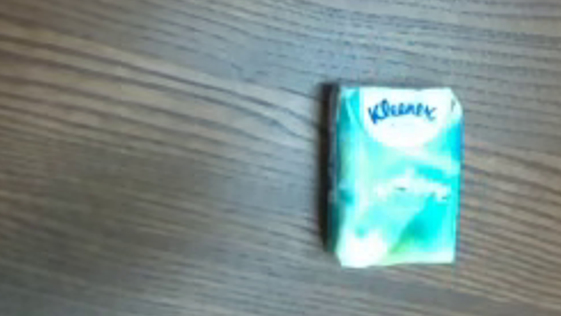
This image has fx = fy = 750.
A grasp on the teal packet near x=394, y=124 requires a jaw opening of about 0.055 m.
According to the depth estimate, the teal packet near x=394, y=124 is 0.307 m from the camera.
